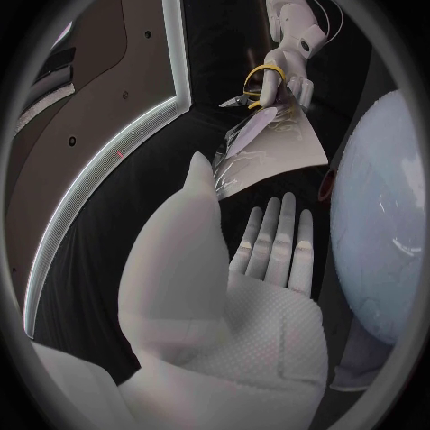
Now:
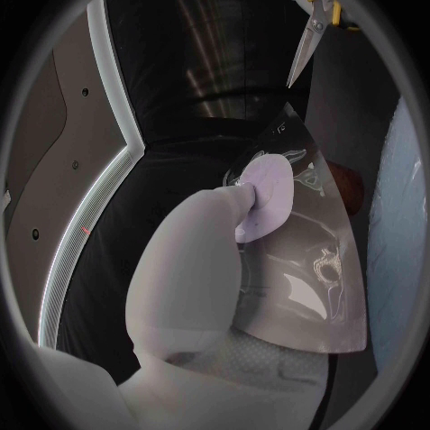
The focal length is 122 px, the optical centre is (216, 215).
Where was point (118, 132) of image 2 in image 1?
[171, 82]
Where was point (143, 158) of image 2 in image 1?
[187, 113]
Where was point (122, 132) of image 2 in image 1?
[174, 83]
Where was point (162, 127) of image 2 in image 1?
[212, 92]
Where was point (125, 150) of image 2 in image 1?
[173, 100]
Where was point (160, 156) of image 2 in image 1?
[204, 117]
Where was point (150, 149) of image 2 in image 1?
[196, 107]
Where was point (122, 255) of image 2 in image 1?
[149, 186]
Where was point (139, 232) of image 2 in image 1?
[170, 172]
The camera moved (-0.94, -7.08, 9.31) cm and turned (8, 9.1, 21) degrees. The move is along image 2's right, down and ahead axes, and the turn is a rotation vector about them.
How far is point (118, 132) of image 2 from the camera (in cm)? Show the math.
Same point in image 1: (171, 82)
Lens distortion: too large to triangulate
Estimated depth ≈ 95.7 cm
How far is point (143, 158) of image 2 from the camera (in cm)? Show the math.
Same point in image 1: (187, 113)
Lens distortion: too large to triangulate
Estimated depth ≈ 130.5 cm
